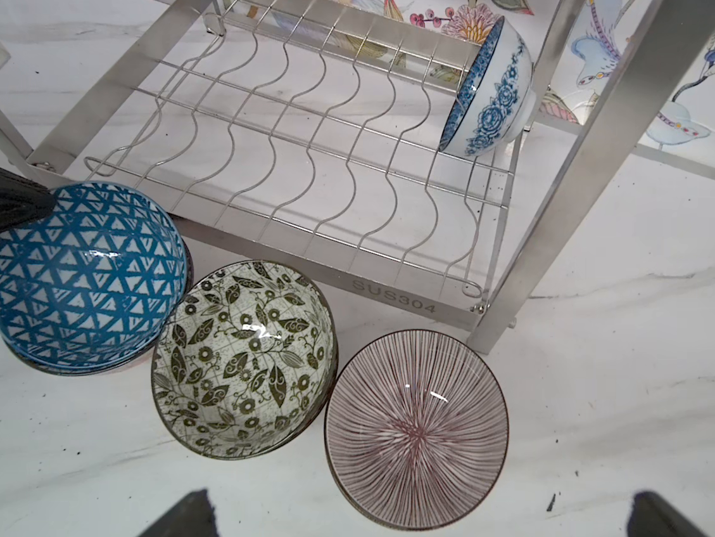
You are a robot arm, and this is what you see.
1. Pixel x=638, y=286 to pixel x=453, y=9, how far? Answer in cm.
34.9
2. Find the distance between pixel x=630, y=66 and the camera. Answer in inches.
5.3
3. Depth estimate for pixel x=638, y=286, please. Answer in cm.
37.4
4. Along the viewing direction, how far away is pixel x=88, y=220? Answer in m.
0.331
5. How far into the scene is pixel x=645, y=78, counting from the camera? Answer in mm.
135
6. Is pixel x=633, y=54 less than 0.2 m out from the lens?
yes
